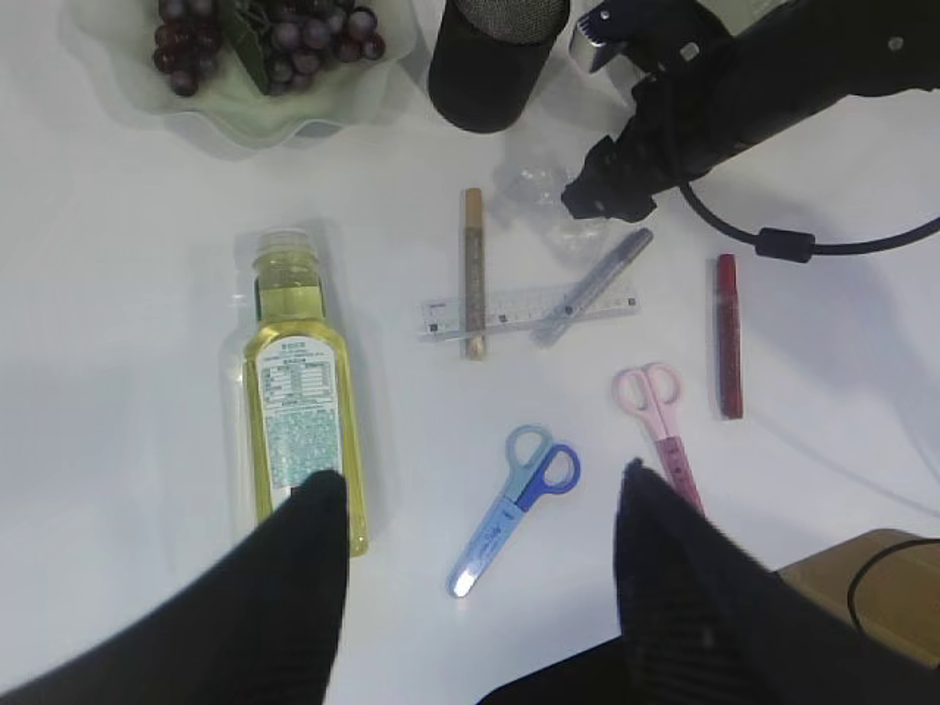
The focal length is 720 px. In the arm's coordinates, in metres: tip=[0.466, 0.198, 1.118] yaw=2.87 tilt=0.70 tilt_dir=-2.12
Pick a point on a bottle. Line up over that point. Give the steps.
Bottle: at (301, 414)
Spot straight below the gripper: (347, 543)
Gap right in the image ≈ -0.033 m
Gap up in the image ≈ 0.069 m
Image right, in the arm's axes = (cos(yaw), sin(yaw)) = (cos(2.87), sin(2.87)) = (-0.963, 0.268)
Image up, in the arm's axes = (-sin(yaw), cos(yaw)) = (-0.268, -0.963)
Move = gap right × image right + gap up × image up = -0.033 × (-0.963, 0.268) + 0.069 × (-0.268, -0.963) = (0.013, -0.075) m
Goal = tip + move = (0.466, 0.198) + (0.013, -0.075) = (0.479, 0.123) m
Distance to move = √(0.013² + (-0.075)²) = 0.076 m
Lined up to begin with (within 0.02 m)? 0.076 ≥ 0.02, so no
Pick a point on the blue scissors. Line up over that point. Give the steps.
Blue scissors: at (526, 485)
Spot straight below the gripper: (347, 543)
Gap right in the image ≈ 0.115 m
Gap up in the image ≈ 0.037 m
Image right, in the arm's axes = (cos(yaw), sin(yaw)) = (cos(2.87), sin(2.87)) = (-0.963, 0.268)
Image up, in the arm's axes = (-sin(yaw), cos(yaw)) = (-0.268, -0.963)
Move = gap right × image right + gap up × image up = 0.115 × (-0.963, 0.268) + 0.037 × (-0.268, -0.963) = (-0.121, -0.005) m
Goal = tip + move = (0.466, 0.198) + (-0.121, -0.005) = (0.345, 0.193) m
Distance to move = √((-0.121)² + (-0.005)²) = 0.121 m
Lined up to begin with (within 0.02 m)? 0.121 ≥ 0.02, so no
